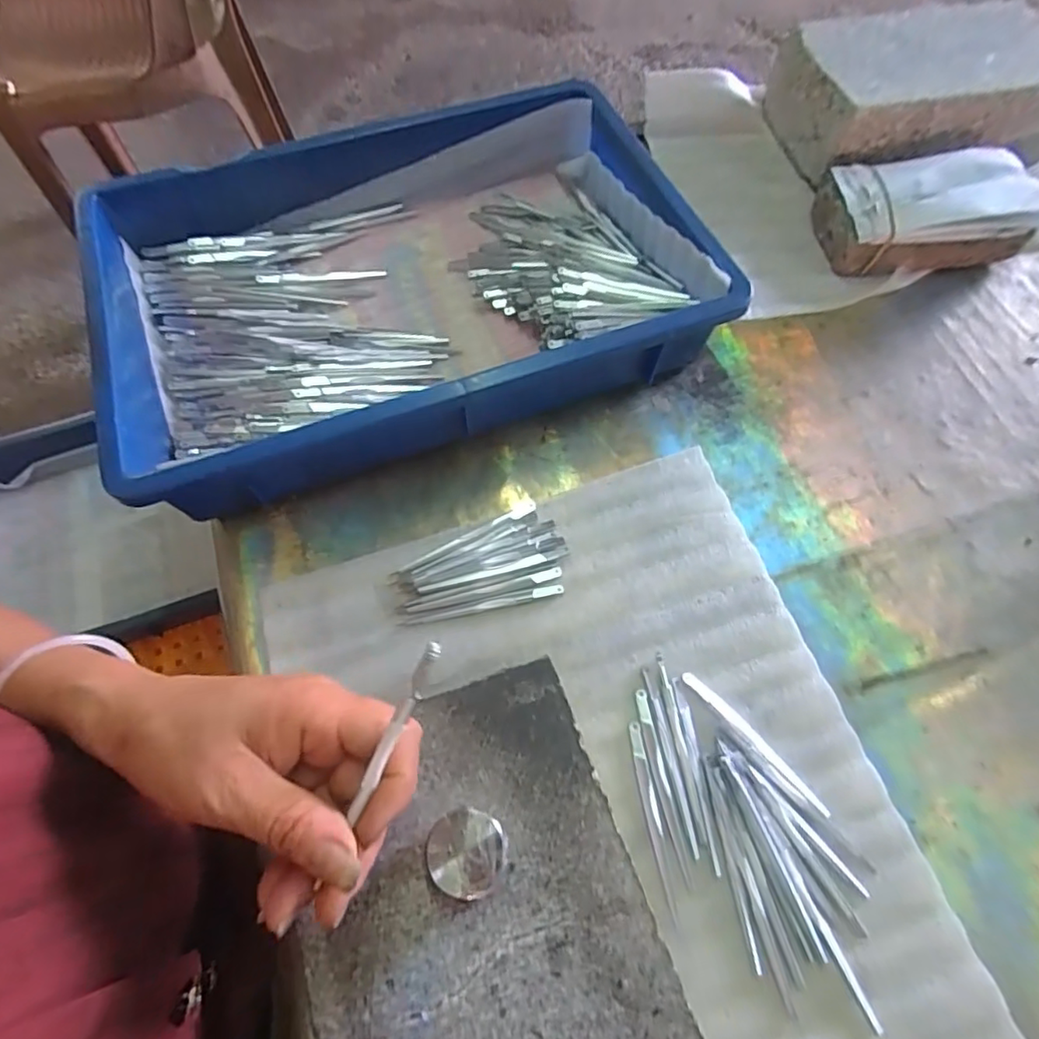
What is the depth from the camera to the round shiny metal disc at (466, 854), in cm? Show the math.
Edge pixels: (466, 806), (466, 902)
Physical size across the view ≈ 4.3 cm
Size in pixels = 902 - 806 = 96 px
Focal length ≈ 580 px
Depth = focal length × physical size / size in pixels = 580 × 4.3 / 96 = 26.0 cm
